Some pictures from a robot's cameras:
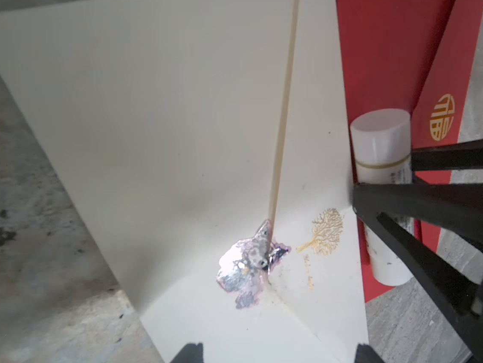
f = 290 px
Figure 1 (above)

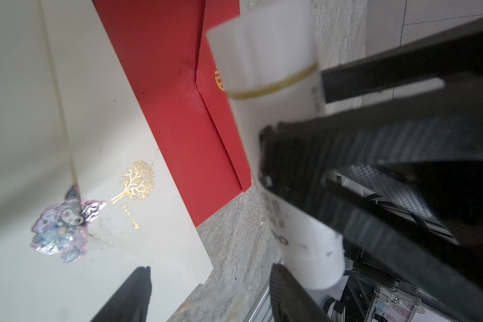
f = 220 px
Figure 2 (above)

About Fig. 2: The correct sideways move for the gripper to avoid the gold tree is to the right.
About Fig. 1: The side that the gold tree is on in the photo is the right.
